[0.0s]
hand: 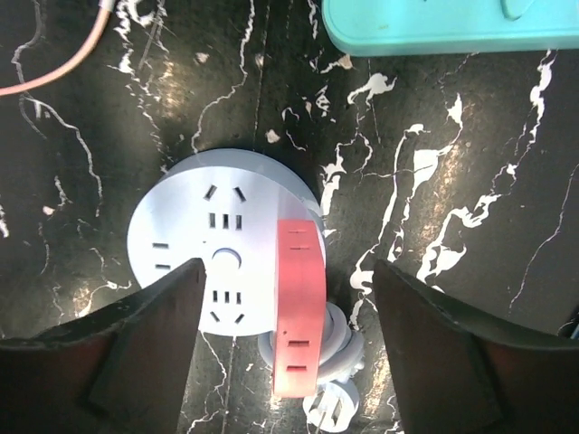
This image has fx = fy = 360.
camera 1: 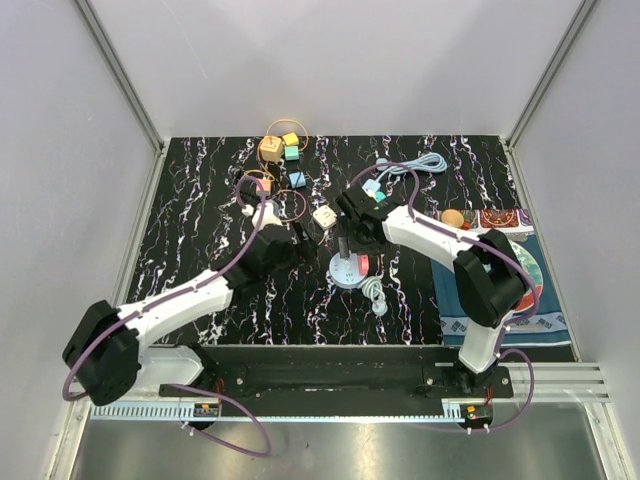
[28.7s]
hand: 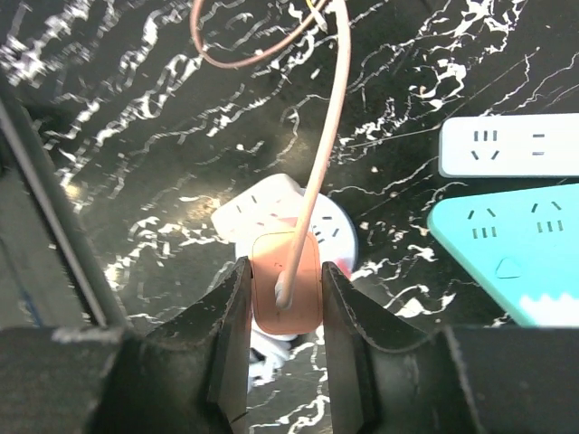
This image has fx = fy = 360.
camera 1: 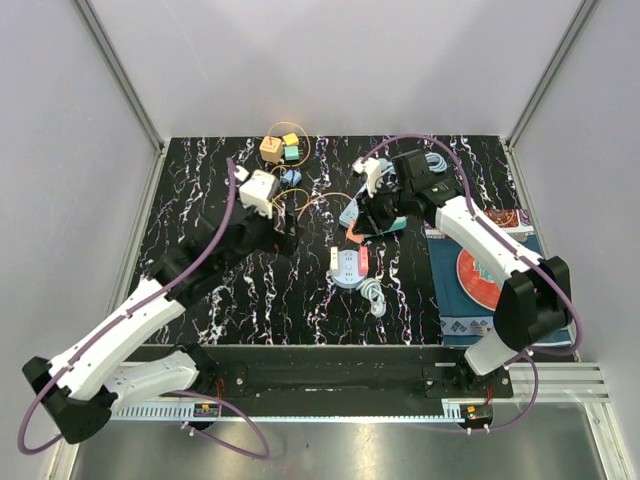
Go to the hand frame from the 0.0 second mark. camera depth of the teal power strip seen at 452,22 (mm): 123
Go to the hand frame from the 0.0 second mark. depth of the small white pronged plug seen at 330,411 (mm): 230
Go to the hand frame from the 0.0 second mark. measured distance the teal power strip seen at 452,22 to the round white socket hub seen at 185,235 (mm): 142
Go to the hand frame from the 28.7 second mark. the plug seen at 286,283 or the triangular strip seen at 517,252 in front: plug
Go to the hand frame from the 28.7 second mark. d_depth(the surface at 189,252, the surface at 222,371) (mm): 281
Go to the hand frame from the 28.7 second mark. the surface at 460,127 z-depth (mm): 264
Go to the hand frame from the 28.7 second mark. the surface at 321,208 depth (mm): 287
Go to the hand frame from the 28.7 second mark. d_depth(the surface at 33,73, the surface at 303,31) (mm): 75
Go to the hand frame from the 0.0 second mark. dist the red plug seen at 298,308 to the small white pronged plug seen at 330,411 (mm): 149
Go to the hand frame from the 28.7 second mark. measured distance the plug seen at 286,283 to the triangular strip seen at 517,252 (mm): 197
